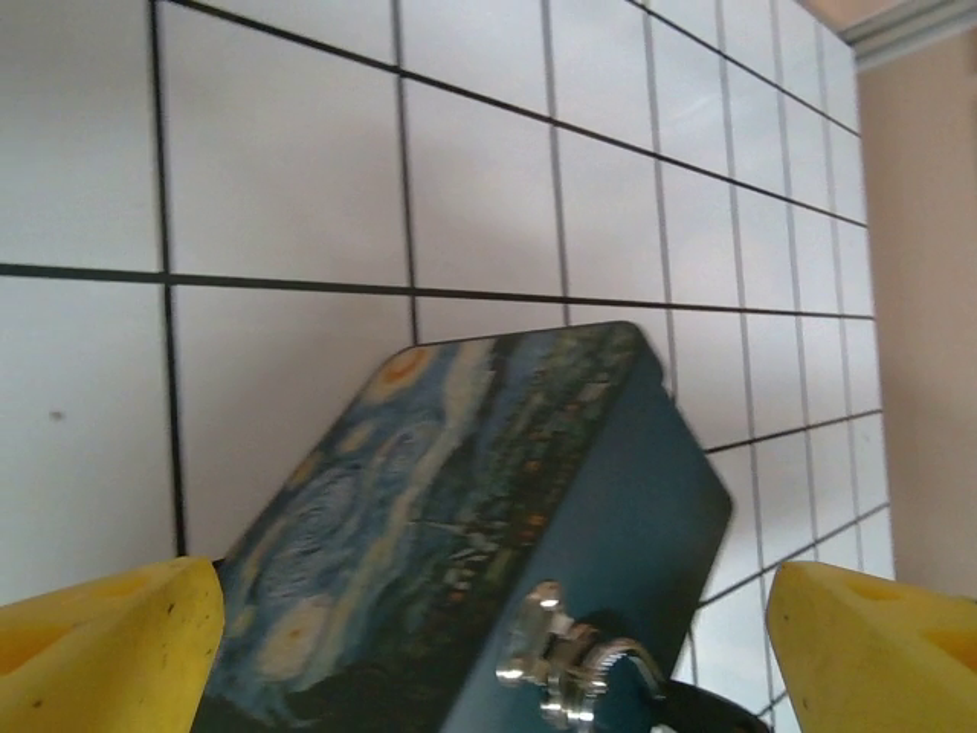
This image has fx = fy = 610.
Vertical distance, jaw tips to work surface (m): 0.15
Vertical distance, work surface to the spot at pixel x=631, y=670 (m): 0.13
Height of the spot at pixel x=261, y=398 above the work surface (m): 0.00
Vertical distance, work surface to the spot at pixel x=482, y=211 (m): 0.00
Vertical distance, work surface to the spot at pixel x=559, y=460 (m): 0.12
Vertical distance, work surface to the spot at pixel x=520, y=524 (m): 0.12
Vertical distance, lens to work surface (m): 0.22
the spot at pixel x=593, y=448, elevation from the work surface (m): 0.13
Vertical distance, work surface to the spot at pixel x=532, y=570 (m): 0.13
